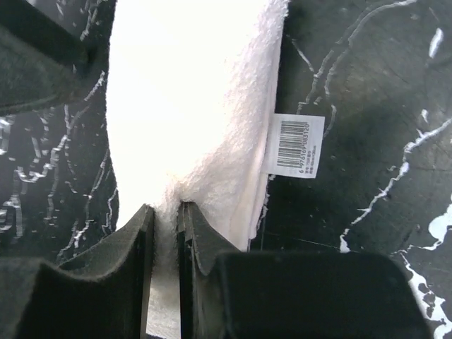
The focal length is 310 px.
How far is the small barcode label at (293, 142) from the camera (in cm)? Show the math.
True span ≈ 3.1 cm
Endpoints: (289, 177), (297, 115)
Span in pixels = √((297 - 289)² + (177 - 115)²) = 63 px
Depth = focal length · true span / span in pixels = 310 · 3.1 / 63 = 15.3 cm
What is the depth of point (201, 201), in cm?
13.9
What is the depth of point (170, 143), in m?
0.131
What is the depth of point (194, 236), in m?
0.096
